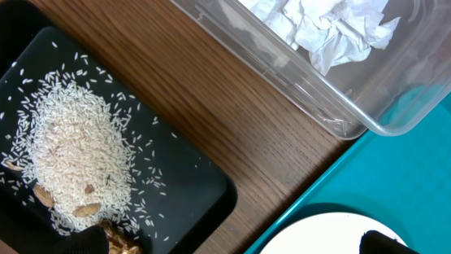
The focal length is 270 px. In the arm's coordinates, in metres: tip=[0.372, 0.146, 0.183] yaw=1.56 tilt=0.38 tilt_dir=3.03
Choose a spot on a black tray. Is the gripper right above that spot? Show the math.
Black tray: pixel (16, 35)
Going straight down, the gripper lands at: (227, 165)
Error right in the image ≈ -0.203 m
Error up in the image ≈ 0.127 m
Image right, in the arm's axes = (cos(yaw), sin(yaw)) = (cos(1.56), sin(1.56)) = (0.011, 1.000)
Image up, in the arm's axes = (-sin(yaw), cos(yaw)) = (-1.000, 0.011)
Move = error right × image right + error up × image up = -0.203 × (0.011, 1.000) + 0.127 × (-1.000, 0.011) = (-0.129, -0.202) m
New position = tip + move = (0.372, 0.146) + (-0.129, -0.202) = (0.243, -0.056) m
Length of the move = √((-0.129)² + (-0.202)²) = 0.240 m
Lined up (within 0.02 m)? 0.240 ≥ 0.02, so no
